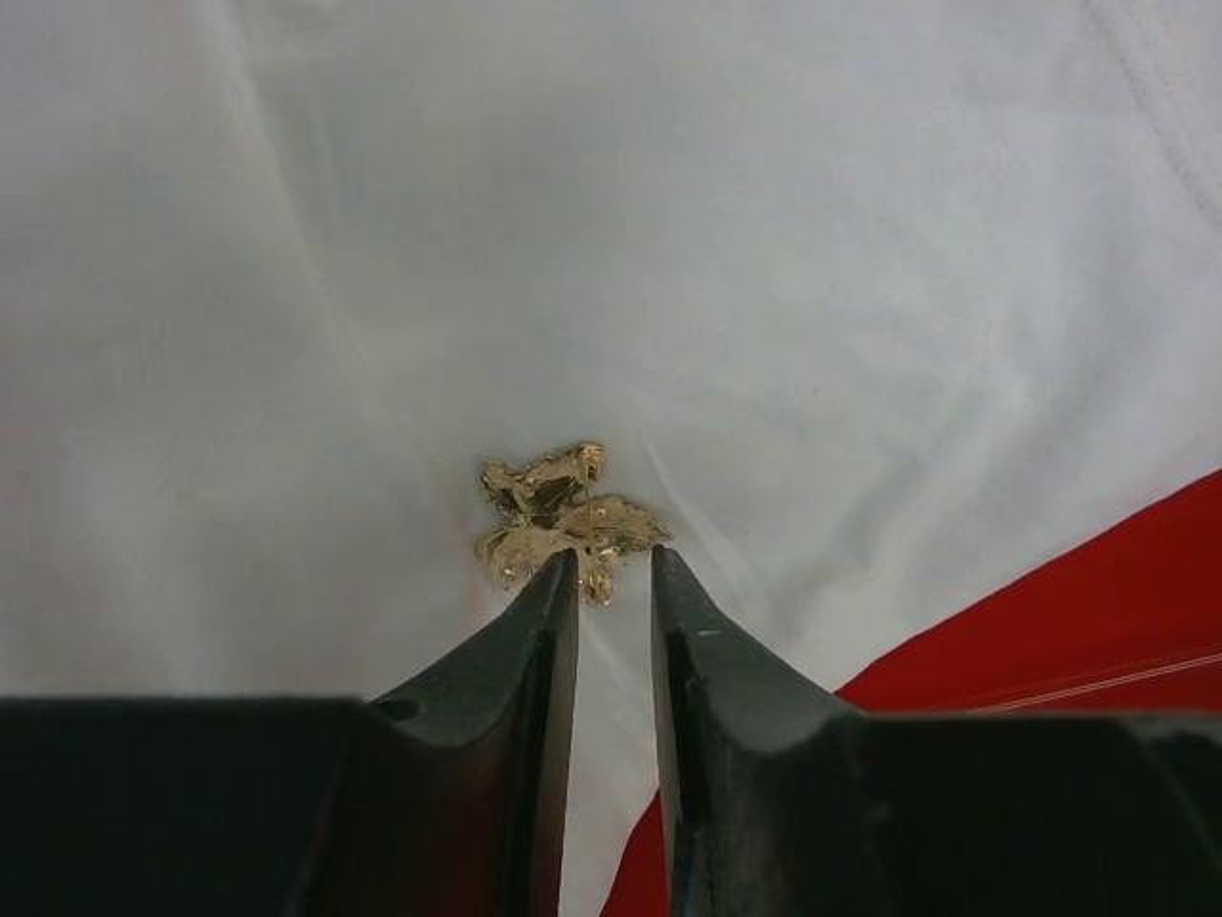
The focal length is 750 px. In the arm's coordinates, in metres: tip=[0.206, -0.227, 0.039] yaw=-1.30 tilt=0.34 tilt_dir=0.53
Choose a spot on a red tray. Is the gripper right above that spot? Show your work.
Red tray: pixel (1070, 631)
Where the gripper would land: (620, 510)
Error right in the image ~ 0.110 m
Error up in the image ~ -0.039 m
Image right, in the arm's axes = (cos(yaw), sin(yaw)) = (cos(-1.30), sin(-1.30)) = (0.267, -0.964)
Image up, in the arm's axes = (-sin(yaw), cos(yaw)) = (0.964, 0.267)
Move = error right * image right + error up * image up = 0.110 * (0.267, -0.964) + (-0.039) * (0.964, 0.267) = (-0.008, -0.116) m
New position = tip + move = (0.206, -0.227) + (-0.008, -0.116) = (0.198, -0.343) m
Length of the move = sqrt((-0.008)**2 + (-0.116)**2) = 0.116 m
Lined up (within 0.02 m)? 0.116 >= 0.02, so no
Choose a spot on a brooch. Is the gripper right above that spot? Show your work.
Brooch: pixel (568, 518)
Where the gripper would land: (620, 510)
Error right in the image ~ -0.012 m
Error up in the image ~ -0.003 m
Image right, in the arm's axes = (cos(yaw), sin(yaw)) = (cos(-1.30), sin(-1.30)) = (0.267, -0.964)
Image up, in the arm's axes = (-sin(yaw), cos(yaw)) = (0.964, 0.267)
Move = error right * image right + error up * image up = -0.012 * (0.267, -0.964) + (-0.003) * (0.964, 0.267) = (-0.006, 0.011) m
New position = tip + move = (0.206, -0.227) + (-0.006, 0.011) = (0.200, -0.216) m
Length of the move = sqrt((-0.006)**2 + 0.011**2) = 0.013 m
Lined up (within 0.02 m)? 0.013 < 0.02, so yes
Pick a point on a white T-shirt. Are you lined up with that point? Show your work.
White T-shirt: pixel (800, 230)
Where the gripper would land: (620, 510)
Error right in the image ~ 0.032 m
Error up in the image ~ 0.059 m
Image right, in the arm's axes = (cos(yaw), sin(yaw)) = (cos(-1.30), sin(-1.30)) = (0.267, -0.964)
Image up, in the arm's axes = (-sin(yaw), cos(yaw)) = (0.964, 0.267)
Move = error right * image right + error up * image up = 0.032 * (0.267, -0.964) + 0.059 * (0.964, 0.267) = (0.065, -0.015) m
New position = tip + move = (0.206, -0.227) + (0.065, -0.015) = (0.271, -0.242) m
Length of the move = sqrt(0.065**2 + (-0.015)**2) = 0.067 m
Lined up (within 0.02 m)? 0.067 >= 0.02, so no
